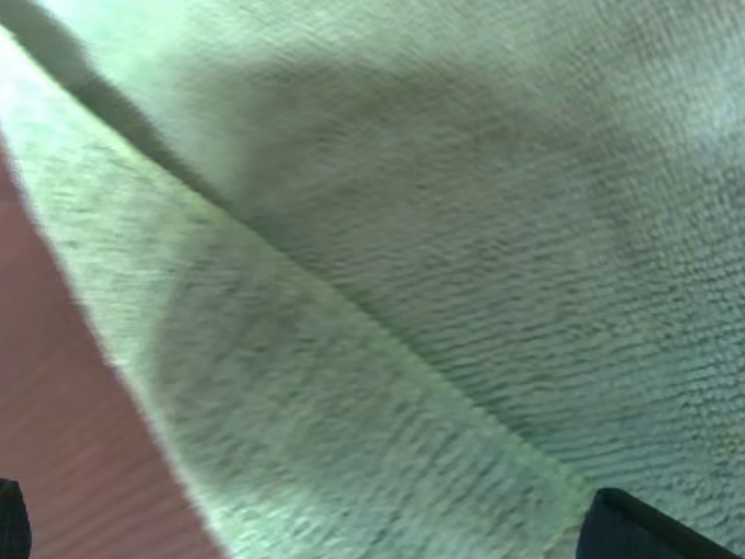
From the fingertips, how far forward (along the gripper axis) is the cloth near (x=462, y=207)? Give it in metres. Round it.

0.04 metres.

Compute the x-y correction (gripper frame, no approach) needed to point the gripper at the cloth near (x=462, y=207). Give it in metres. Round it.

Right: 0.03 metres, then up: 0.04 metres.

